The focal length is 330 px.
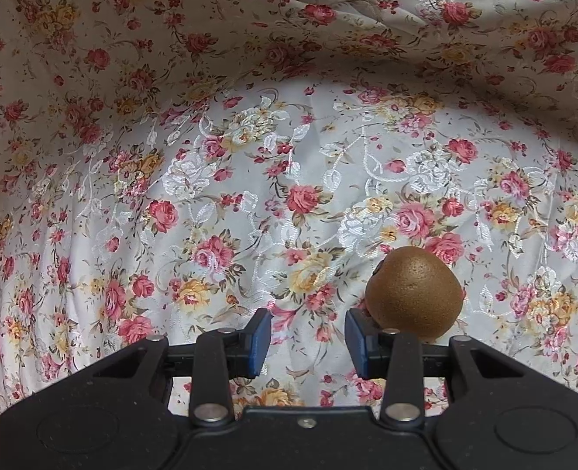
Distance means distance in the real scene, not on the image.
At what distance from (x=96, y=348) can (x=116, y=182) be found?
14.8cm

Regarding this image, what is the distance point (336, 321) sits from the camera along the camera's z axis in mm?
204

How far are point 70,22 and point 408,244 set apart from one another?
0.362 m

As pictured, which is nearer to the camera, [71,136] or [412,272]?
[412,272]

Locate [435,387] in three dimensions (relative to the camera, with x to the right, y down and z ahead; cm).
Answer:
(9.4, 10.0, 18.0)

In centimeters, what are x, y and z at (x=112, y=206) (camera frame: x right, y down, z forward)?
(-15.7, -2.6, 25.8)

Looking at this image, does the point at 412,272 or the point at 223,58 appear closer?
the point at 412,272

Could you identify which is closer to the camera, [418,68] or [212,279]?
[212,279]

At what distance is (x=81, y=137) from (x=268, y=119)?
22.4cm

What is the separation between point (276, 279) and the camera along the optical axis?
212 mm

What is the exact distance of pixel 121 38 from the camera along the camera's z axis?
0.817ft

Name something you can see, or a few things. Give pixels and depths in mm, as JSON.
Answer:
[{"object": "floral cloth", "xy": [262, 174], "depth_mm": 246}]

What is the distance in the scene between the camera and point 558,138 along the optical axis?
0.224 metres

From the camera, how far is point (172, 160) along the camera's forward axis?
0.257 m

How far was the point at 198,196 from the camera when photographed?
0.812 feet

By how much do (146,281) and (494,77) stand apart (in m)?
0.343

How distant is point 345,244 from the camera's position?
0.702ft

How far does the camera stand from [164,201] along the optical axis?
0.243m
